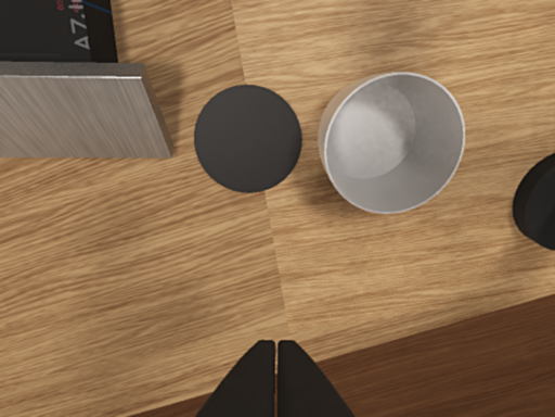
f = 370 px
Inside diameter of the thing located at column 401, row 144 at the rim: 9.0 centimetres
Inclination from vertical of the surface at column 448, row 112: 1 degree
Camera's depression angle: 70 degrees
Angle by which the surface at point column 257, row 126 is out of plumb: 90 degrees
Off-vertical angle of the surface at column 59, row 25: 90 degrees
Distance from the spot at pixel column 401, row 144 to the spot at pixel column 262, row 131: 11.6 centimetres
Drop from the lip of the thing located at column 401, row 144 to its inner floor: 6.5 centimetres
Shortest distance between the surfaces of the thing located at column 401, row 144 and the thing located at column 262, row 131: 1.3 centimetres
